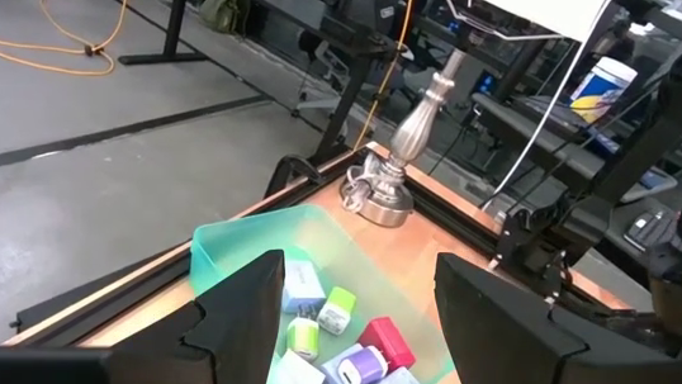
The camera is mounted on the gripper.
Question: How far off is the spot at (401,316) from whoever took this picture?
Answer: 45.8 centimeters.

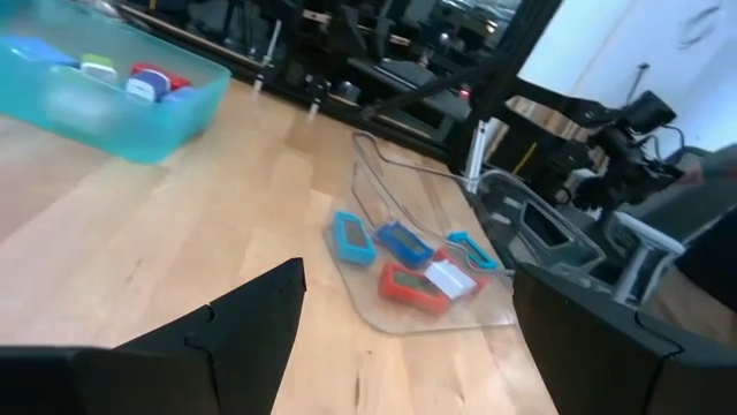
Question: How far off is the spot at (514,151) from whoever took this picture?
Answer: 90.6 centimeters.

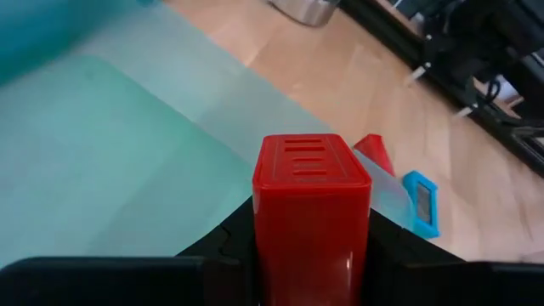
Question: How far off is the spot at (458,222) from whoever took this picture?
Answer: 31.2 centimeters.

